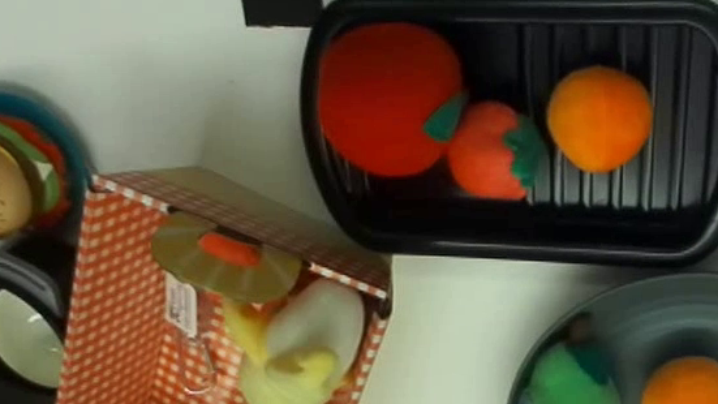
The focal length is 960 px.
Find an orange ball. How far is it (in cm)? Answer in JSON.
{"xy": [597, 103], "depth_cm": 51.8}
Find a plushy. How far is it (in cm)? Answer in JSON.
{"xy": [388, 67], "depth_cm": 50.5}
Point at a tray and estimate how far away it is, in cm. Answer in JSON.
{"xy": [644, 214], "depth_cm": 57.4}
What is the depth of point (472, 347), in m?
0.656
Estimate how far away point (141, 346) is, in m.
0.668
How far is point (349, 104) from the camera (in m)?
0.506
